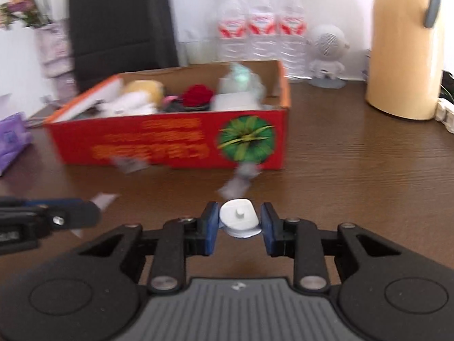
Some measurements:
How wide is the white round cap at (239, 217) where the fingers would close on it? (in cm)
1.9cm, roughly.

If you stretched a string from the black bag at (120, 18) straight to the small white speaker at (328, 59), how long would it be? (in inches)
The distance is about 17.4in.

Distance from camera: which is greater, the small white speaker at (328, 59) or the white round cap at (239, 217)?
The farther one is the small white speaker.

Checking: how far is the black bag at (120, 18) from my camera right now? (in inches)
The depth is 17.2in.

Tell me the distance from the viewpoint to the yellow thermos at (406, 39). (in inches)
The depth is 11.6in.

